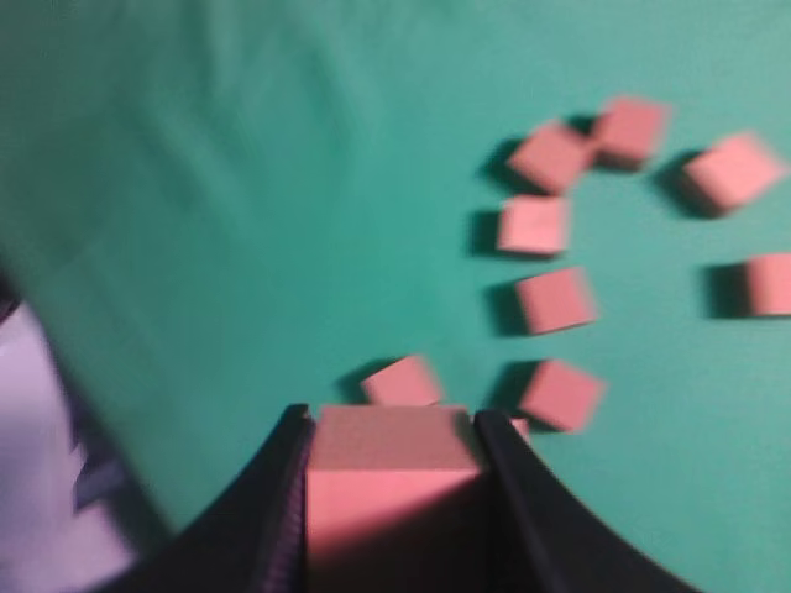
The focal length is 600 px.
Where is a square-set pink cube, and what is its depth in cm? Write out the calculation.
Position in the image: (734, 172)
Endpoints: (715, 145), (752, 200)
Span in pixels = √((752 − 715)² + (200 − 145)²) = 66 px
Actual span ≈ 3.6 cm
Distance = focal length × actual span / span in pixels = 600 × 3.6 / 66 = 32.7 cm
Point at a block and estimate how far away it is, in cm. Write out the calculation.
Position in the image: (556, 299)
Endpoints: (524, 310), (590, 291)
Span in pixels = √((590 − 524)² + (310 − 291)²) = 69 px
Actual span ≈ 4.2 cm
Distance = focal length × actual span / span in pixels = 600 × 4.2 / 69 = 36.5 cm
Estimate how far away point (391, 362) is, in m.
0.377
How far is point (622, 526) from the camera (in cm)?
32.9
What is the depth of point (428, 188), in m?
0.389
